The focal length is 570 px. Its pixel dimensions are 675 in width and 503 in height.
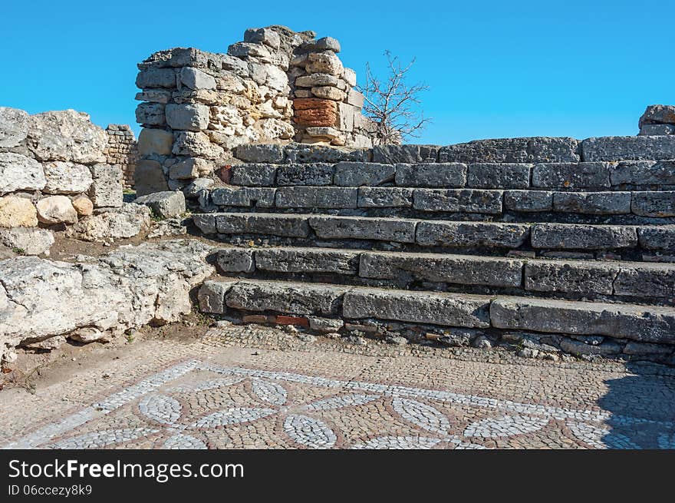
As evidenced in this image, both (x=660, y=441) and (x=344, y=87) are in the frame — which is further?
(x=344, y=87)

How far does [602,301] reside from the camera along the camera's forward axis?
5.29 meters

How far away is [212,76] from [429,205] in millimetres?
3621

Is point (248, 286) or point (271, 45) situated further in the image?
point (271, 45)

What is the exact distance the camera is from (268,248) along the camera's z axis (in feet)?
21.7

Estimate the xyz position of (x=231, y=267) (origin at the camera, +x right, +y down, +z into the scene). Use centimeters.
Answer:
(-122, 18, 658)

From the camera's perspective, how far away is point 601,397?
4.31 meters

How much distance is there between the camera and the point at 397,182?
720cm

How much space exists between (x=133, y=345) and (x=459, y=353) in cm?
307

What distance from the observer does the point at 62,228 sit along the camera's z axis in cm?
589

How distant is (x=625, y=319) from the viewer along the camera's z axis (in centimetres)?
490

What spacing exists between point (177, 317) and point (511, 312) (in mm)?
3373

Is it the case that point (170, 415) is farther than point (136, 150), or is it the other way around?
point (136, 150)

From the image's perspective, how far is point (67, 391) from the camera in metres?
4.36

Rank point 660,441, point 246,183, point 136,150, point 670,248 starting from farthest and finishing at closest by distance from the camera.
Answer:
1. point 136,150
2. point 246,183
3. point 670,248
4. point 660,441

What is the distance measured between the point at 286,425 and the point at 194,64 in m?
5.63

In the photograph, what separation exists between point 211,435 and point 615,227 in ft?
14.2

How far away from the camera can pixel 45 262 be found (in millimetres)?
4891

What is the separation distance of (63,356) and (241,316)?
1848 millimetres

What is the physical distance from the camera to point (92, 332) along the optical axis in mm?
5105

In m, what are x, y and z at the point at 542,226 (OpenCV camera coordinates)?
(2.11, -0.26, 5.91)

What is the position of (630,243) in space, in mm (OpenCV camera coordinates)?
(2879, -75, 5633)

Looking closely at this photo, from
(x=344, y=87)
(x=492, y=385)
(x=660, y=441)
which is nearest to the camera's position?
(x=660, y=441)
